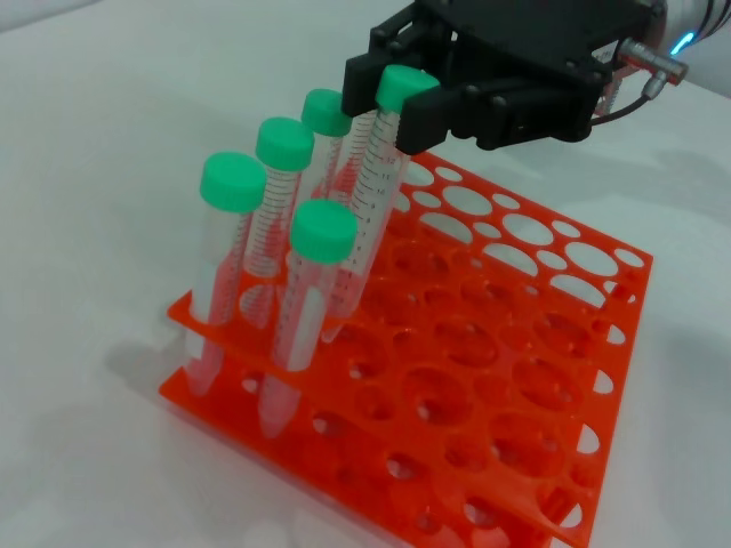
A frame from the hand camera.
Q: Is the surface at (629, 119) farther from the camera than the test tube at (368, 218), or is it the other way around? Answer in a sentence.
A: It's the surface at (629, 119).
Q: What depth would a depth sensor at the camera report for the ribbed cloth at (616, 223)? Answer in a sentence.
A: This photo doesn't show any ribbed cloth.
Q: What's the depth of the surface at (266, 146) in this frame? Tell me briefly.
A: Close to 243 millimetres.
